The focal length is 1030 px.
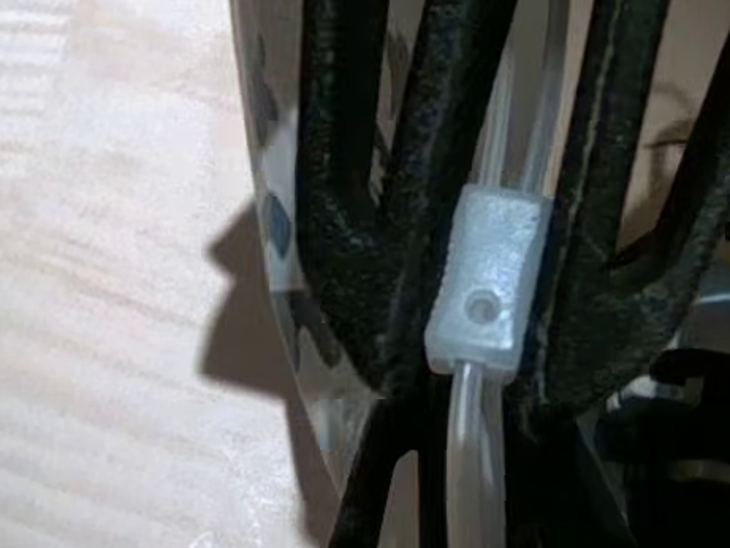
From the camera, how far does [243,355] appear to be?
0.898 feet

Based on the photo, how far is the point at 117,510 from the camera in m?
0.26

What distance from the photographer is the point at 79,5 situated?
31.2 cm

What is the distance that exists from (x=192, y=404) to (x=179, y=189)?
0.06 metres

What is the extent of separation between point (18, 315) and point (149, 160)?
5.6 cm

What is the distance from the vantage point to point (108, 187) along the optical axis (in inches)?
11.42

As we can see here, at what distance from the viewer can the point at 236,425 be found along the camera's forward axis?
0.27 m

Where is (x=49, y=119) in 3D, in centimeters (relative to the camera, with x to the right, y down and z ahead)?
(-8.8, -4.2, 29.7)

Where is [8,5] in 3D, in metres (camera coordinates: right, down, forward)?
(-0.103, -0.077, 0.311)

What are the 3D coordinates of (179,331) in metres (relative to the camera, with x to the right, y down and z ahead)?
(-0.049, 0.016, 0.275)

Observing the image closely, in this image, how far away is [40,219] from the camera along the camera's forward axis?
0.935 ft

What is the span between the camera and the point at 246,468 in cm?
26.2

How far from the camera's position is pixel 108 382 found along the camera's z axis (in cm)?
26.8

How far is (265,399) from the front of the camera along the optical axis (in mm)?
269
